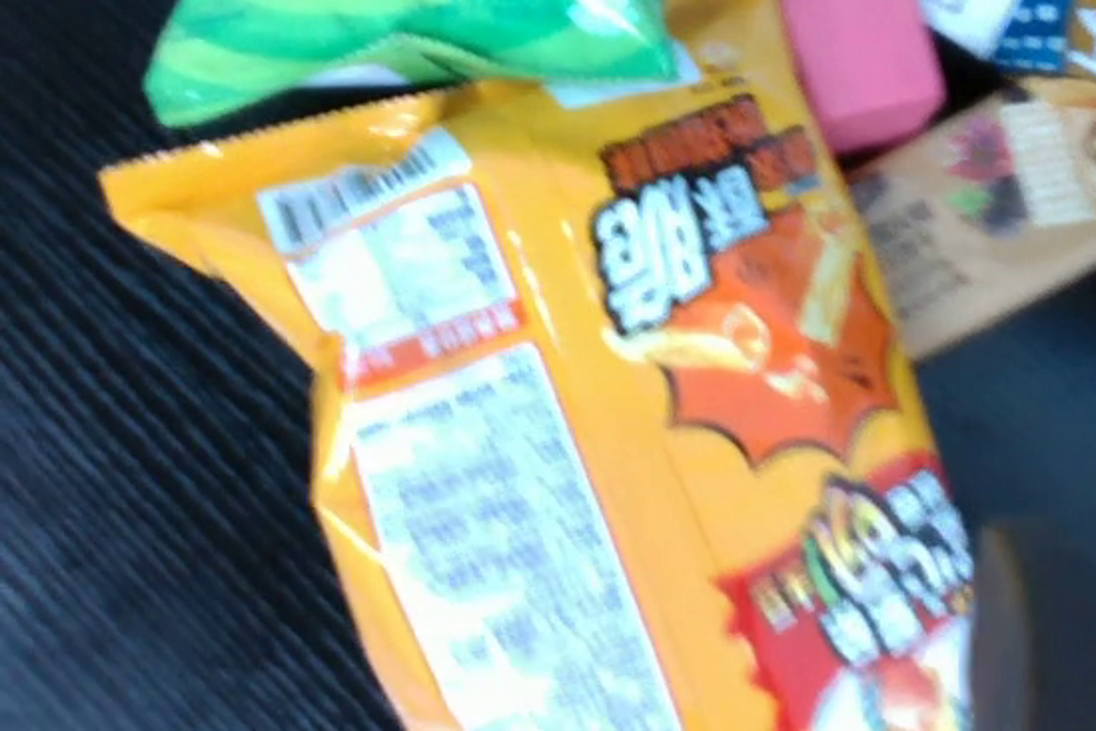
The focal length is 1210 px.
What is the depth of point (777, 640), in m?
0.244
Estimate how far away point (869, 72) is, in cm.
32.1
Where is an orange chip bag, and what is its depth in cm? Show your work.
Location: (627, 482)
Opposite edges: (323, 524), (891, 324)
Size in pixels = √((891 − 323)² + (524 − 324)²) = 602 px
Actual size ≈ 13.5 cm
Distance from the camera = focal length × actual size / size in pixels = 1210 × 13.5 / 602 = 27.1 cm
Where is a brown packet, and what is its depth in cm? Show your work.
Location: (1023, 192)
Opposite edges: (1000, 92), (1088, 270)
Size in pixels = √((1088 − 1000)² + (270 − 92)²) = 199 px
Actual size ≈ 5.5 cm
Distance from the camera = focal length × actual size / size in pixels = 1210 × 5.5 / 199 = 33.4 cm
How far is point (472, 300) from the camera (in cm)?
26.1
